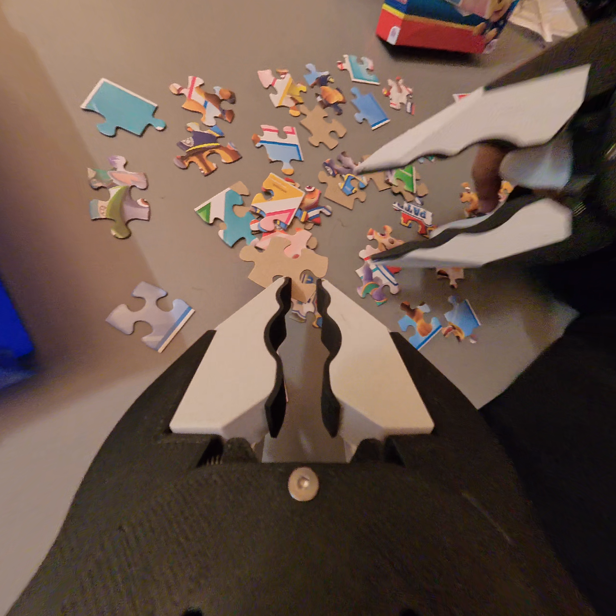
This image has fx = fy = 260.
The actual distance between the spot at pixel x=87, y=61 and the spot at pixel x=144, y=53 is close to 4.2 cm.
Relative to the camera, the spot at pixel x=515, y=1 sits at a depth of 32.0 cm.
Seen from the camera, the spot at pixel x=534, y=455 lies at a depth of 21.7 cm.
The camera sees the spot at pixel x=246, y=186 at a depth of 21.6 cm.
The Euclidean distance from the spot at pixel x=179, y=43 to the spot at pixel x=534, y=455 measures 46.1 cm.
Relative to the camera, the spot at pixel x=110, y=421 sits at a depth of 15.4 cm.
